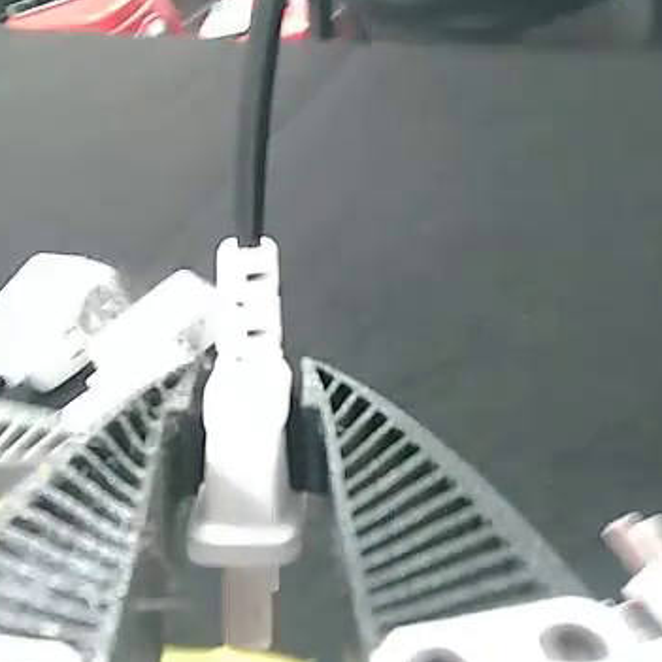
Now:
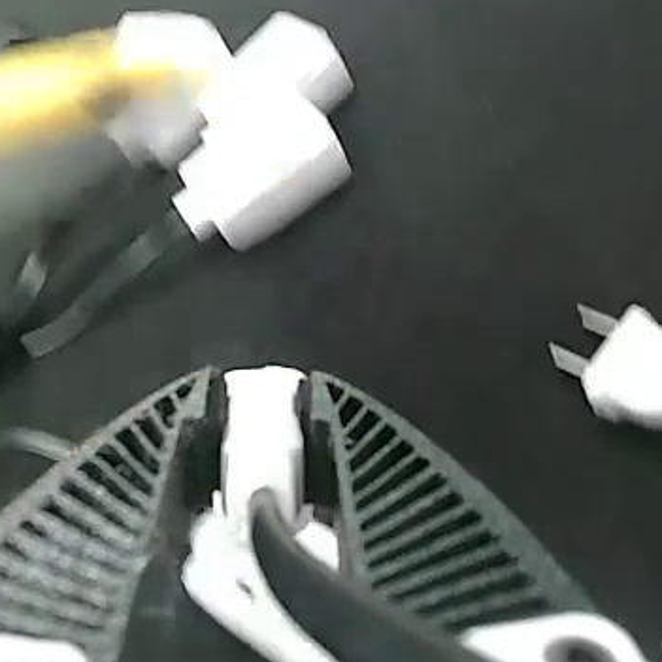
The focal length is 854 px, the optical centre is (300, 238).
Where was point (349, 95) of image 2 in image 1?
hidden
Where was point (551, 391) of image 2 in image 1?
out of view
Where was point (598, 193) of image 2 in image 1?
hidden
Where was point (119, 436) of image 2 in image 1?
on the gripper
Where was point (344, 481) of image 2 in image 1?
on the gripper
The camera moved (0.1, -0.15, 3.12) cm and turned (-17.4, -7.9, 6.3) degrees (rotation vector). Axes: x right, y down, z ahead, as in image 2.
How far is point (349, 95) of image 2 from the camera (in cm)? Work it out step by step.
Match in image 1: hidden, so can't triangulate
Depth: about 29.0 cm
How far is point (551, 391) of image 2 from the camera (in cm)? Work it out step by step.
Match in image 1: out of view, so can't triangulate
Depth: about 20.9 cm
